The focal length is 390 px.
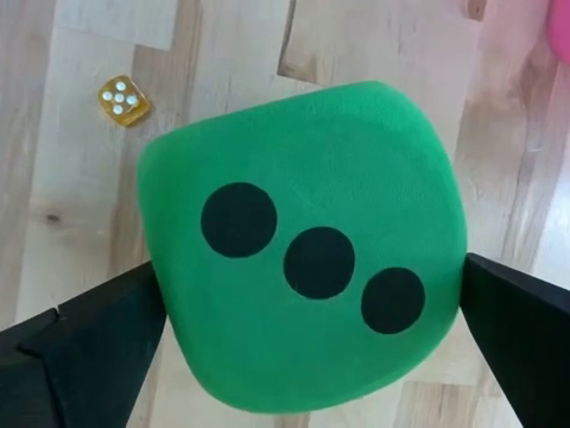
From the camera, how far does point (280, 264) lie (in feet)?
0.30

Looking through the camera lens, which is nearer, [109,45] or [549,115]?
[109,45]

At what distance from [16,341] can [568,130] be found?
0.23 metres

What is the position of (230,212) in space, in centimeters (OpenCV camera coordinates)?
(-1.2, 0.0, 8.8)

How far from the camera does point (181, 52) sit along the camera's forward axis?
15.5cm

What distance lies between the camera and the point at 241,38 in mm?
158

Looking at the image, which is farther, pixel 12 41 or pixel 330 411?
pixel 330 411

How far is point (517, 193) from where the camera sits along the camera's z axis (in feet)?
0.62

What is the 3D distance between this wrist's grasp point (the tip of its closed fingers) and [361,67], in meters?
0.10

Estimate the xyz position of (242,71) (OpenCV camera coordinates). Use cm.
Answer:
(-1.7, -5.8, 16.0)

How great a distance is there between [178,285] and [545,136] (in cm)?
18.7

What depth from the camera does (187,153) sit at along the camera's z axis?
8.6cm

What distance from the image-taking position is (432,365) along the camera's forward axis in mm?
194

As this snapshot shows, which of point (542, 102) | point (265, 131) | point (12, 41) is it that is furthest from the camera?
point (542, 102)

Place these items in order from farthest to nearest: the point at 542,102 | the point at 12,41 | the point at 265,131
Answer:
the point at 542,102 → the point at 12,41 → the point at 265,131

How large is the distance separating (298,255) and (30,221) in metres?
0.12

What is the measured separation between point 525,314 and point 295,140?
6.1cm

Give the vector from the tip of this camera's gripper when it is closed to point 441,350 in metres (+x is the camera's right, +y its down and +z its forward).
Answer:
(0.067, 0.050, 0.084)

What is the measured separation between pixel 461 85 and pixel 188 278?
0.15m

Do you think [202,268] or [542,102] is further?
[542,102]

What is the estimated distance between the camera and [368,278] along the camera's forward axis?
0.10 m

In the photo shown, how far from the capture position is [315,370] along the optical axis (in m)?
0.10

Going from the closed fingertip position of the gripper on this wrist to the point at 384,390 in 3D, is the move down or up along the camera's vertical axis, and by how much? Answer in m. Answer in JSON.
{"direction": "down", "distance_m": 0.069}

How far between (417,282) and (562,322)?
1.27 inches

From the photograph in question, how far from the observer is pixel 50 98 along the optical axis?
0.491ft

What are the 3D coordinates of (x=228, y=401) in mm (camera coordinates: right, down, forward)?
(-14, 47, 98)

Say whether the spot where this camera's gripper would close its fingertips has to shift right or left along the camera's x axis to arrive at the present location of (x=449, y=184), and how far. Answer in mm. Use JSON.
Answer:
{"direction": "right", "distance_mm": 29}
